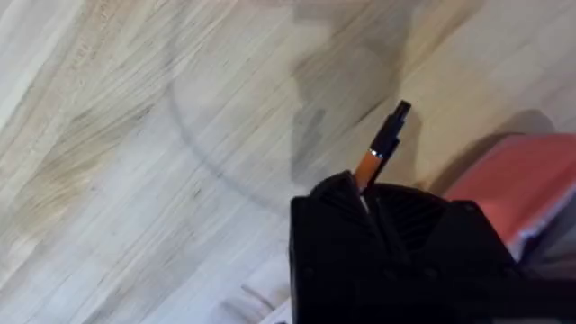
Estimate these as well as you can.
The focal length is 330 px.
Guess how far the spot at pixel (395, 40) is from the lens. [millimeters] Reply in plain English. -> The distance between the lens and the spot at pixel (395, 40) is 259 mm.
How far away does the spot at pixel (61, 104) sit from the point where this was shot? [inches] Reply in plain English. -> From where the picture was taken, the spot at pixel (61, 104) is about 11.6 in away.
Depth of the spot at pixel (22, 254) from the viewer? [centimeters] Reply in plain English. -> The distance from the camera to the spot at pixel (22, 254) is 35.4 cm.
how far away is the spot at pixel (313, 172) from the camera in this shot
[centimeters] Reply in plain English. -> The spot at pixel (313, 172) has a depth from the camera of 30.1 cm.
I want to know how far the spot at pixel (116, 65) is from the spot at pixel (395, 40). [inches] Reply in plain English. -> The actual distance between the spot at pixel (116, 65) and the spot at pixel (395, 40) is close to 9.2 in.
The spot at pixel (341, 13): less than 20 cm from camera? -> No
